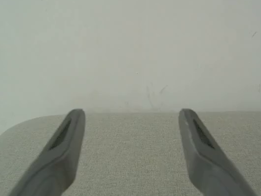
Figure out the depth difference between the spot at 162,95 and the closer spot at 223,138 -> 25.7 cm.
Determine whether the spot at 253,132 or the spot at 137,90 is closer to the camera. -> The spot at 253,132.
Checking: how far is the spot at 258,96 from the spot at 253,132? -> 27.1 cm.
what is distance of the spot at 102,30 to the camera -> 54.8 cm.
